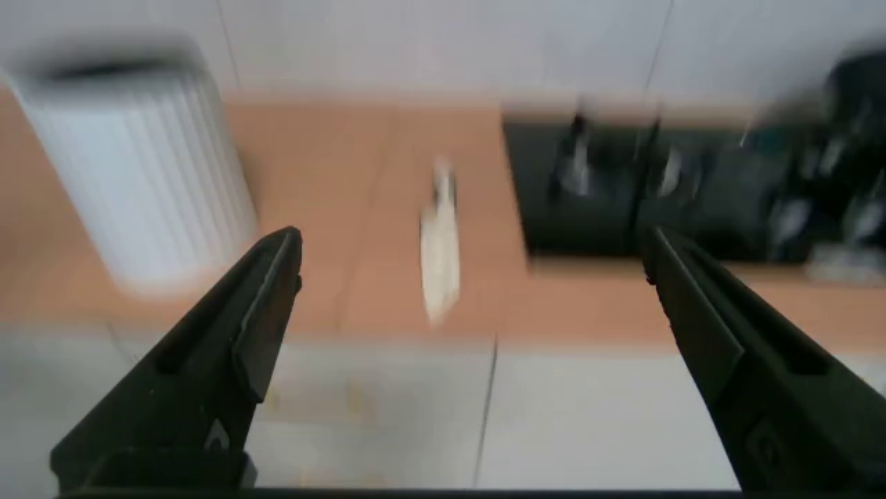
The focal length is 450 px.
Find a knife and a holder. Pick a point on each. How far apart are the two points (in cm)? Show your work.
Knife: at (440, 247), depth ≈ 50.7 cm
Holder: at (139, 160), depth ≈ 37.1 cm
Offset in the image plane ≈ 25.9 cm
Depth offset = 50.7 − 37.1 = 13.6 cm
Distance = √(offset in the image plane² + depth offset²) = √(25.9² + 13.6²) = 29.3 cm
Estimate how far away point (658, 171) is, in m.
0.642
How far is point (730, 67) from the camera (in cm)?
81.7
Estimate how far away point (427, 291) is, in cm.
46.4
